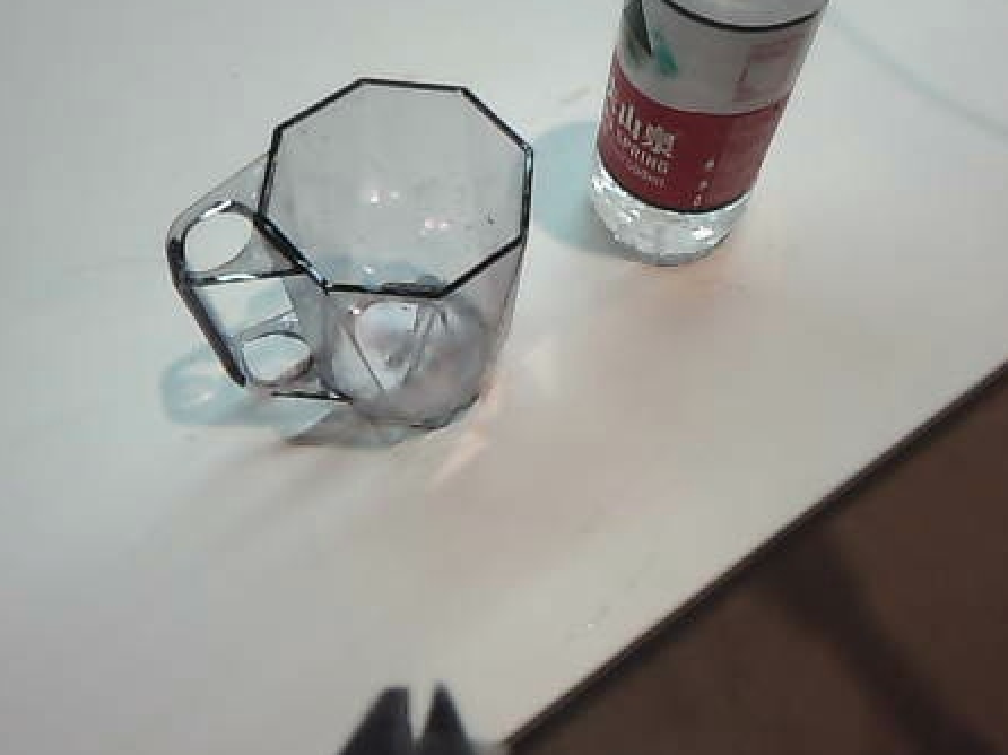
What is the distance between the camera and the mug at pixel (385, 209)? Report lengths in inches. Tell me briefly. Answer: The mug at pixel (385, 209) is at a depth of 13.8in.
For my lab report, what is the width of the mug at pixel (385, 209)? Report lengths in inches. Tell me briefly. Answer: Width-wise, the mug at pixel (385, 209) comes in at 3.9in.
